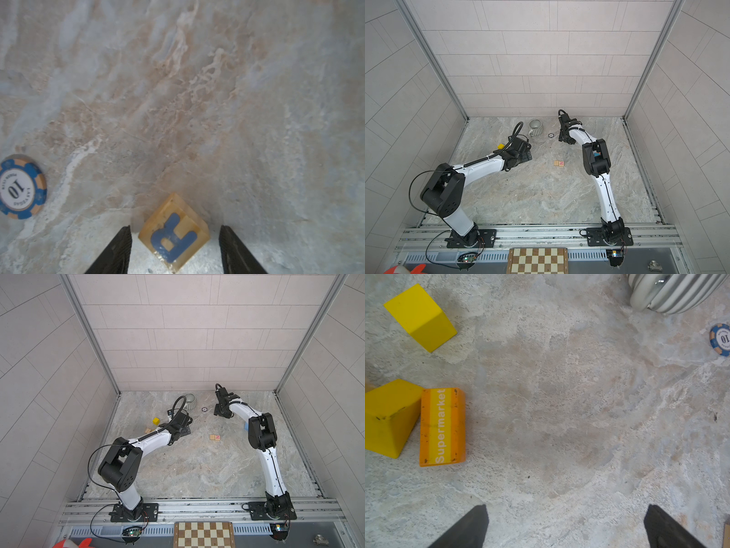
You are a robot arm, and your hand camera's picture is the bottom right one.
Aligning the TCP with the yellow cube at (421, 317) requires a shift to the left.
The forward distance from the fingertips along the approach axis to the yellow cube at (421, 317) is 9.6 cm.
